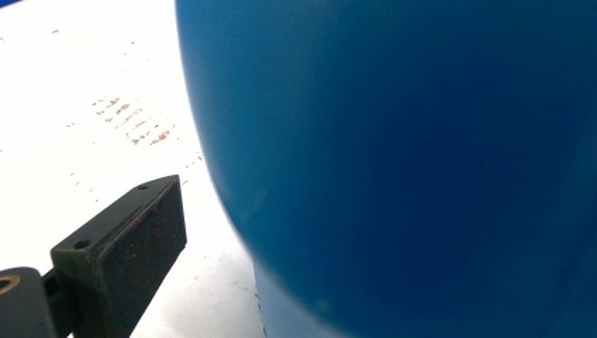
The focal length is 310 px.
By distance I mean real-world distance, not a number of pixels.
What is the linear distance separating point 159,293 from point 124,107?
146 millimetres

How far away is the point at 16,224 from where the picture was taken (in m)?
0.172

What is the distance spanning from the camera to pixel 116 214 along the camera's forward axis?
83mm

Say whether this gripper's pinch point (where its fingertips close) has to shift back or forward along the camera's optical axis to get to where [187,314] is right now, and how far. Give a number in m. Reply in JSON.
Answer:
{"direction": "forward", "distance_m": 0.036}

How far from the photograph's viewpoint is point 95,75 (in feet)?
0.816

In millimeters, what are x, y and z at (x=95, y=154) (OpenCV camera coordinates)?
(-135, -10, 202)

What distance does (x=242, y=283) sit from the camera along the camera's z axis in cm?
15.8

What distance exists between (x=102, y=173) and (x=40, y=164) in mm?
43

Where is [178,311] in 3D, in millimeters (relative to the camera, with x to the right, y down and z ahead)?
(-59, 70, 149)

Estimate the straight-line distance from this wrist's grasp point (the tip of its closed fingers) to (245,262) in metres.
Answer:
0.078

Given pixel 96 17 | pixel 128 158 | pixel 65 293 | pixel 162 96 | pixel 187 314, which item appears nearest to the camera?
pixel 65 293

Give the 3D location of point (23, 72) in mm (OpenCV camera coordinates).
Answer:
(-223, -78, 247)

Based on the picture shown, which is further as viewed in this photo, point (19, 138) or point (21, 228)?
point (19, 138)

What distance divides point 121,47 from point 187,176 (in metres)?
0.164

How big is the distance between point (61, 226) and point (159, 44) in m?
0.179

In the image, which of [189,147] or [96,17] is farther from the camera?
[96,17]

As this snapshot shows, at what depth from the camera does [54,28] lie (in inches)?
11.20

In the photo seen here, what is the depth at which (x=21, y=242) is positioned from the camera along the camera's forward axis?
0.166m

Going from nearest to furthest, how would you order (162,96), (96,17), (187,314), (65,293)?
1. (65,293)
2. (187,314)
3. (162,96)
4. (96,17)

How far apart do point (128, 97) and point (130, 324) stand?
202mm

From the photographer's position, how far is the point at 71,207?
0.179 metres

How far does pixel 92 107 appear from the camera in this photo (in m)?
0.228

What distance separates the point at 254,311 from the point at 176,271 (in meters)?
0.046

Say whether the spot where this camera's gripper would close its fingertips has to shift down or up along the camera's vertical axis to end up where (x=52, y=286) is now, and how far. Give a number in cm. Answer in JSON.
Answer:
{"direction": "down", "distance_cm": 2.1}

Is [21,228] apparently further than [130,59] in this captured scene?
No

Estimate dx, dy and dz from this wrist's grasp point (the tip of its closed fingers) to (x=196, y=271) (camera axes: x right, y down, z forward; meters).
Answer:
(-0.062, 0.047, 0.048)

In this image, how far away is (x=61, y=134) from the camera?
0.211 meters
